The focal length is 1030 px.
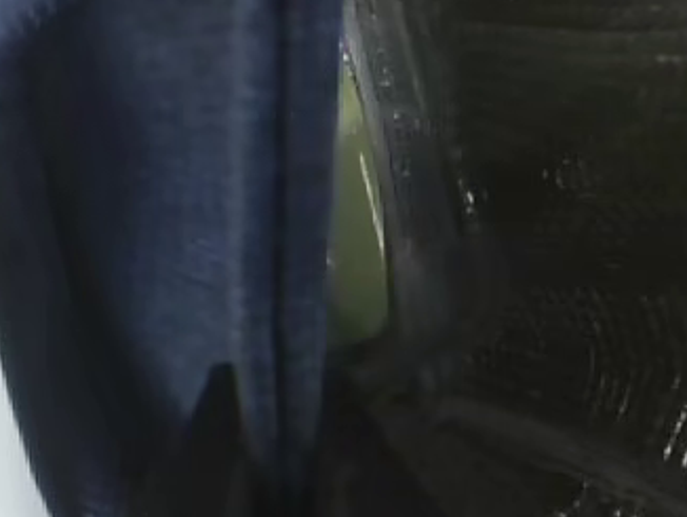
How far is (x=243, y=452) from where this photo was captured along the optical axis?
0.317 feet

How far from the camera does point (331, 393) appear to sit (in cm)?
10.8

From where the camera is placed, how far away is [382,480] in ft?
0.305

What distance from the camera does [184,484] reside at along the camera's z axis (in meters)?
0.091

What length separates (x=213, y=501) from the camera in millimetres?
88
